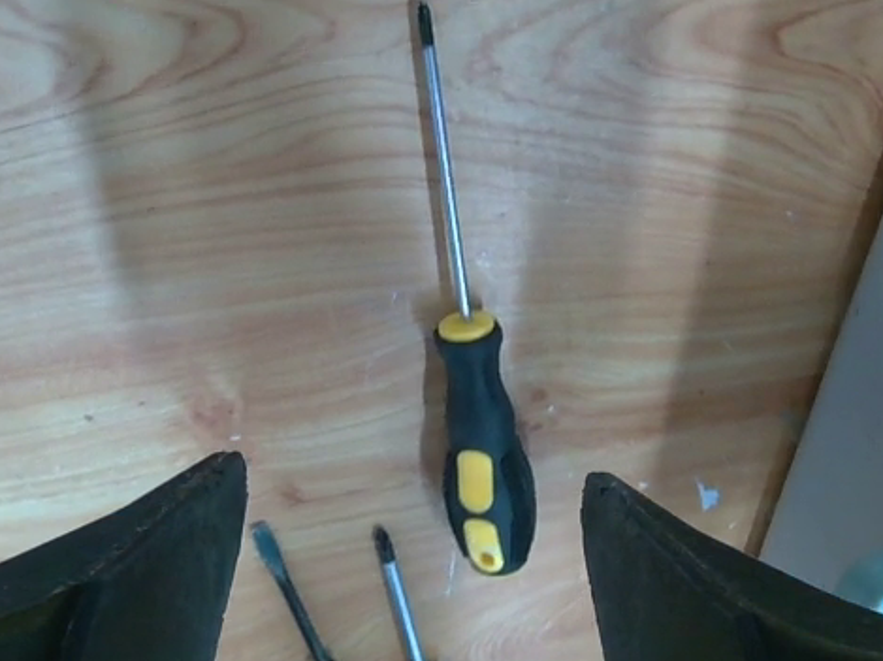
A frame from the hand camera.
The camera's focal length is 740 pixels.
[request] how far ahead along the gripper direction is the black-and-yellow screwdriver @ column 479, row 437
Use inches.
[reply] ~1.4 inches
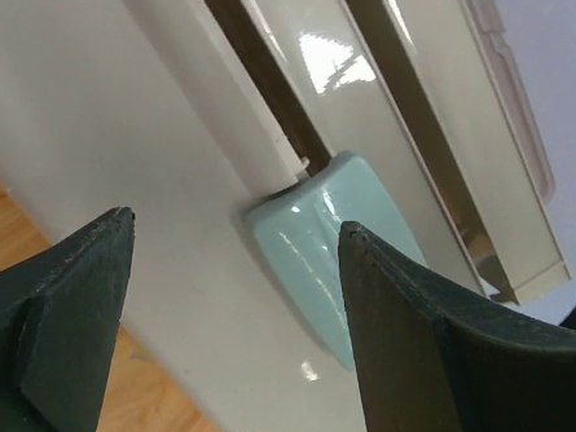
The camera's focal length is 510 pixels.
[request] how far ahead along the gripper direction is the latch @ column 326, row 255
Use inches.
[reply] ~0.7 inches
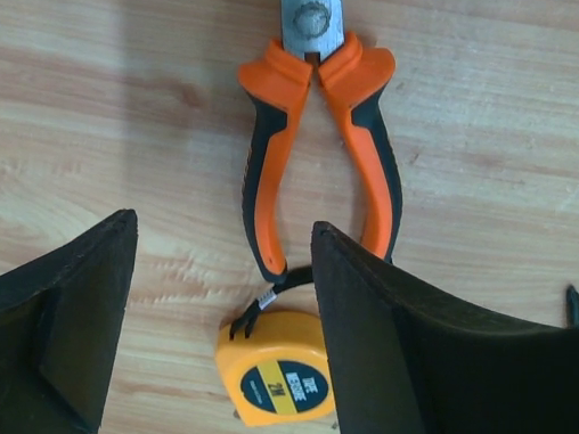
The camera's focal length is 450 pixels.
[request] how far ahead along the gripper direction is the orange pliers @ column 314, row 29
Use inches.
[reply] ~1.2 inches
